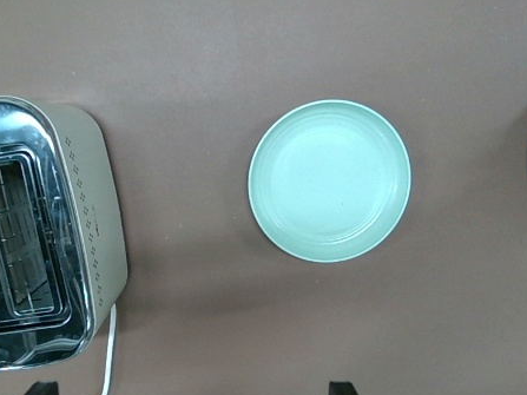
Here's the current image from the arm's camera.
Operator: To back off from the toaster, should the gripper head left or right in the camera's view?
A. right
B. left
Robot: A. right
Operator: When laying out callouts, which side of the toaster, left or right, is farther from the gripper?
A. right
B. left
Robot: B. left
